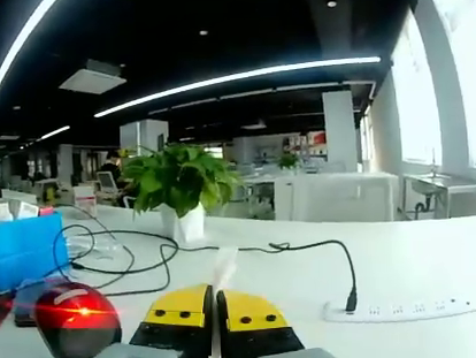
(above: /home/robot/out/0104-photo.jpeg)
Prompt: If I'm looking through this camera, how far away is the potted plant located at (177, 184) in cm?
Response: 66.8 cm

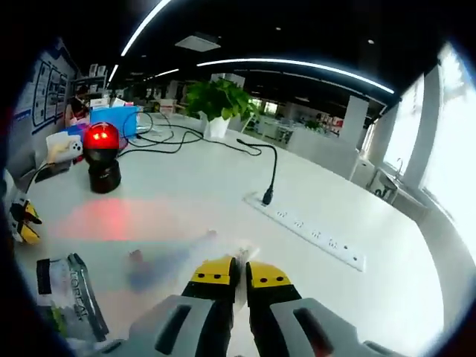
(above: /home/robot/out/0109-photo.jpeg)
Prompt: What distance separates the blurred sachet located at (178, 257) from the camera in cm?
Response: 17.5 cm

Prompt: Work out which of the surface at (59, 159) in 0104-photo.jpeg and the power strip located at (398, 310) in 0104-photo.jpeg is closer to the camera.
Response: the power strip located at (398, 310) in 0104-photo.jpeg

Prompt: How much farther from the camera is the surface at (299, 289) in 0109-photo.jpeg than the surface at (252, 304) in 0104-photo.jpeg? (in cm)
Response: 7.5 cm

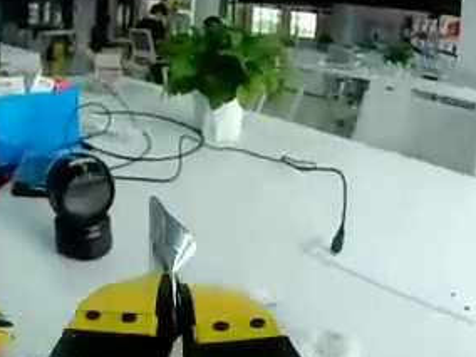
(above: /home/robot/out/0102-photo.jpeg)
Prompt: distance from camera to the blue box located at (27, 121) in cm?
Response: 64.6 cm

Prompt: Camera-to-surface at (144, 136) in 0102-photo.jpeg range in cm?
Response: 91.9 cm

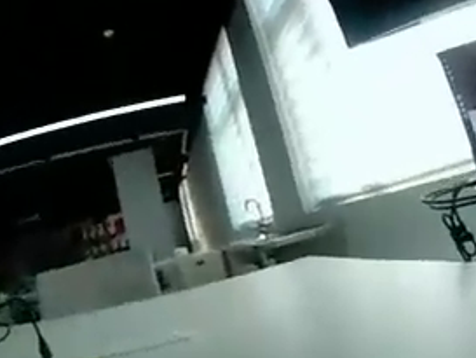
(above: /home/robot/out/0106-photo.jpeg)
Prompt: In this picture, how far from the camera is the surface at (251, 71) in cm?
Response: 284.9 cm

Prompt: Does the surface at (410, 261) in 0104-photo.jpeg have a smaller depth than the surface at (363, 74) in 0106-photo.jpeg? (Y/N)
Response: Y

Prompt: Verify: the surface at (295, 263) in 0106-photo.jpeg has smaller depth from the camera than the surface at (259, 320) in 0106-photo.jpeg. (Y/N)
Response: N

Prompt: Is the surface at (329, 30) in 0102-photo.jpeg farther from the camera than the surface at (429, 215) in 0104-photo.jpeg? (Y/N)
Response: Y

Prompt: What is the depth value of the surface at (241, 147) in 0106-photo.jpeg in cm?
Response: 374.4 cm

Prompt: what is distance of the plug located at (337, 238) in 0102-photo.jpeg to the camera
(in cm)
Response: 51.6 cm

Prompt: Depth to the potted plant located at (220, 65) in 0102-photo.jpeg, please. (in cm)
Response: 84.4 cm

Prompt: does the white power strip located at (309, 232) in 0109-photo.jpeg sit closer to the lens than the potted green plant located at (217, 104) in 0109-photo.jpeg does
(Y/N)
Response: Y

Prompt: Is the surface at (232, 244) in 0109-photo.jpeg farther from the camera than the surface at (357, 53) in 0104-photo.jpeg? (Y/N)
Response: N

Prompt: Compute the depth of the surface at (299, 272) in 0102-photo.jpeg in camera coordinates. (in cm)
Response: 47.9 cm

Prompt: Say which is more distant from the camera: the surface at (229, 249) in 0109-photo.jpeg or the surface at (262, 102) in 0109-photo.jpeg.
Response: the surface at (262, 102) in 0109-photo.jpeg

